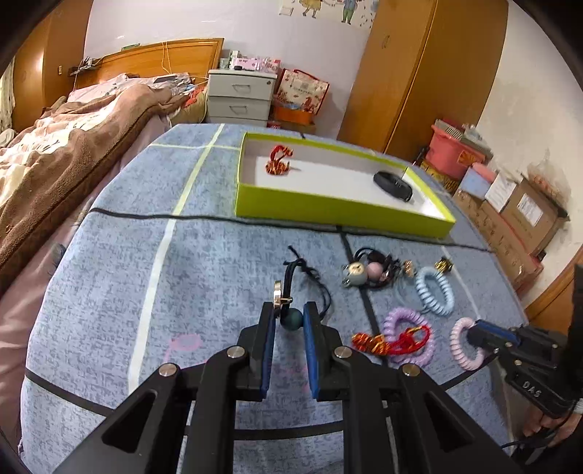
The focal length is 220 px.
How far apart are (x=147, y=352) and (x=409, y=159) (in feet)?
4.314

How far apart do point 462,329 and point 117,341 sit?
27.6 centimetres

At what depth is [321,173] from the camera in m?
0.291

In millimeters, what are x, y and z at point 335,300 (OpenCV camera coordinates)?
(34, 36, 158)

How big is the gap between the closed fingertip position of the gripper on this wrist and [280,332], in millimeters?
17

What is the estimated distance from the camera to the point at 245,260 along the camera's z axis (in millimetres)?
165

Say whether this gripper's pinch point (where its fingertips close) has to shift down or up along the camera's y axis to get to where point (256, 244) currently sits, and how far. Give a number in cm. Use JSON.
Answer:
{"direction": "up", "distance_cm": 4.0}

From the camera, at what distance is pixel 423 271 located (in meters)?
0.191

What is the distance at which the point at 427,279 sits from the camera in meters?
0.196

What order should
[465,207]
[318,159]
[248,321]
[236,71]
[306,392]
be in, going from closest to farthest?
[306,392] < [248,321] < [318,159] < [465,207] < [236,71]

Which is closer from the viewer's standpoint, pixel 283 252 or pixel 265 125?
pixel 283 252

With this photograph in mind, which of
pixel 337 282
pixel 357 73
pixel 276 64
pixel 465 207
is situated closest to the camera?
pixel 337 282

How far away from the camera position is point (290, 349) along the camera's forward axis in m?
0.127

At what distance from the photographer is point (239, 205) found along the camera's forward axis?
18.7 centimetres

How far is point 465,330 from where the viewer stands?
0.519 ft

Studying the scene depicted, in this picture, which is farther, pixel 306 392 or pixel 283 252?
pixel 283 252

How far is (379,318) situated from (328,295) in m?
0.043

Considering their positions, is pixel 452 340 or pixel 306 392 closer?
pixel 306 392

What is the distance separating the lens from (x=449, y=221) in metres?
0.231

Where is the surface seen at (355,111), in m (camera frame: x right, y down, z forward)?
(0.484, -1.007, 1.333)

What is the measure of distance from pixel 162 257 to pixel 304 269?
4.25 inches

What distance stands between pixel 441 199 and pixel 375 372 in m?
0.427

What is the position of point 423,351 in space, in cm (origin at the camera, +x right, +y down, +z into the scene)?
(10.5, 7.8, 13.8)

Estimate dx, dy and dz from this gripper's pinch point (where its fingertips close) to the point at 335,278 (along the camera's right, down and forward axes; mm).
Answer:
(38, -14, 42)

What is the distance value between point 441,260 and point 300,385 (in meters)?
0.211

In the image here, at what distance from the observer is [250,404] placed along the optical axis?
0.098 m

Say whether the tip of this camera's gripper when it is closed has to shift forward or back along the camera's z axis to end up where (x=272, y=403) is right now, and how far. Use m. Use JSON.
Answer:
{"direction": "back", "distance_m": 0.030}
